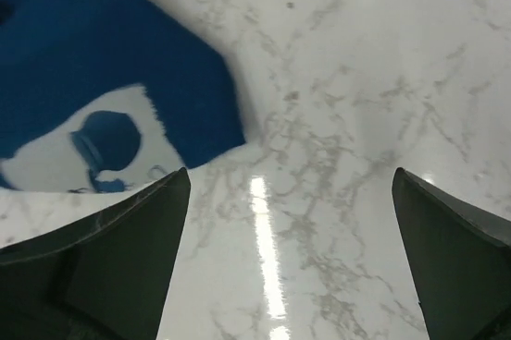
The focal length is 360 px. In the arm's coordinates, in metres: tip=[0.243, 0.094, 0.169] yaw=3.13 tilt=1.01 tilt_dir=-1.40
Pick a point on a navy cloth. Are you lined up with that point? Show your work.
Navy cloth: pixel (83, 36)
Where the gripper would land if lowered straight down: (343, 175)
Error right in the picture ~ -0.240 m
Error up in the picture ~ 0.133 m
Picture right, in the arm's axes = (cos(yaw), sin(yaw)) = (cos(3.13), sin(3.13)) = (-1.000, 0.012)
Picture up, in the arm's axes = (-sin(yaw), cos(yaw)) = (-0.012, -1.000)
Move = error right * picture right + error up * picture up = -0.240 * (-1.000, 0.012) + 0.133 * (-0.012, -1.000) = (0.238, -0.136) m
New position = tip + move = (0.243, 0.094) + (0.238, -0.136) = (0.481, -0.042) m
Length of the move = sqrt(0.238**2 + (-0.136)**2) = 0.274 m
Lined up (within 0.02 m)? 0.274 >= 0.02, so no
